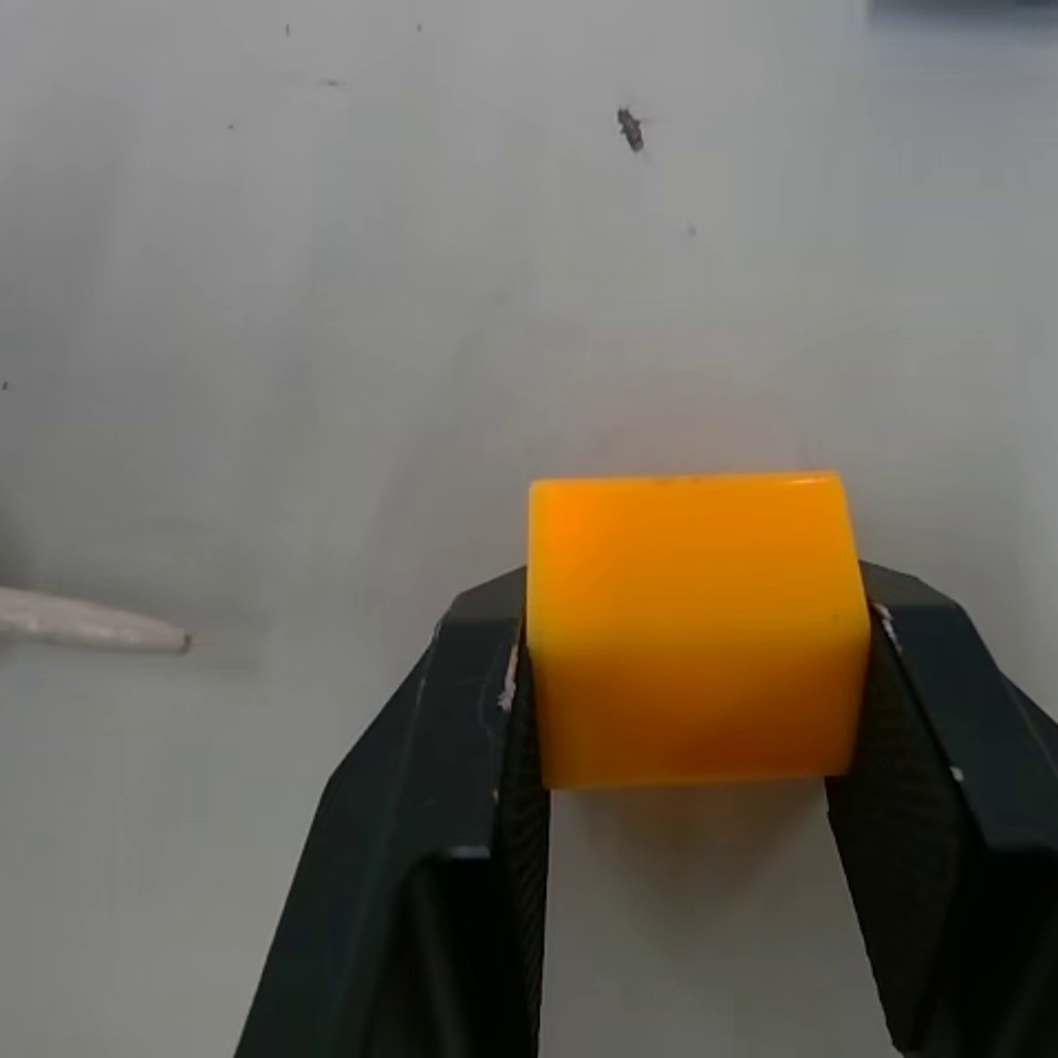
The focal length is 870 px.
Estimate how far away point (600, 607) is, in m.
0.075
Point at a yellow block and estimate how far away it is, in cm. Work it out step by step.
Location: (697, 633)
Edges: (527, 635), (866, 623)
Apparent size = √((866 − 527)² + (635 − 623)²) = 339 px
Real size ≈ 3.0 cm
Distance = focal length × real size / apparent size = 870 × 3.0 / 339 = 7.7 cm
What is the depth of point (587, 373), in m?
0.118
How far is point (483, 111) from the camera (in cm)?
13.3
